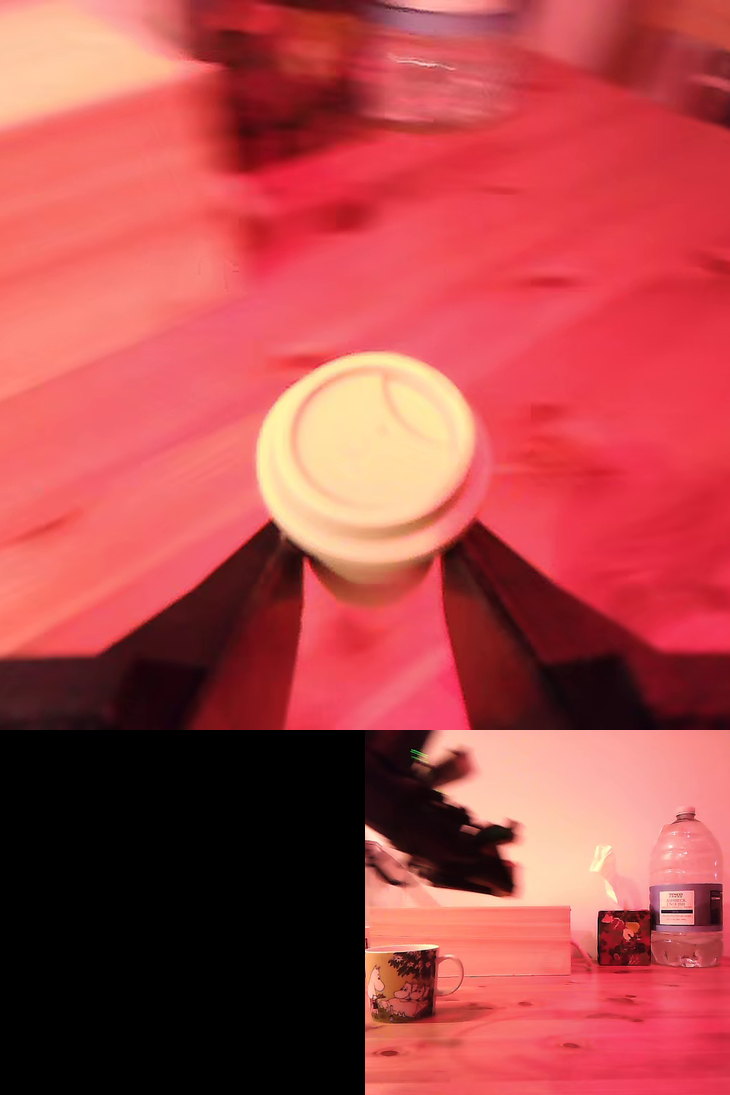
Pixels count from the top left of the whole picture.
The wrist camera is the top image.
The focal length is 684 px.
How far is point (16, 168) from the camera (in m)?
0.29
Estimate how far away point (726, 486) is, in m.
0.32
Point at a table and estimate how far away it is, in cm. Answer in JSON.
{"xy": [639, 333], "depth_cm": 38.8}
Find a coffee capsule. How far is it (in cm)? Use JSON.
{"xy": [371, 450], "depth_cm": 10.4}
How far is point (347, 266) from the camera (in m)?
0.43
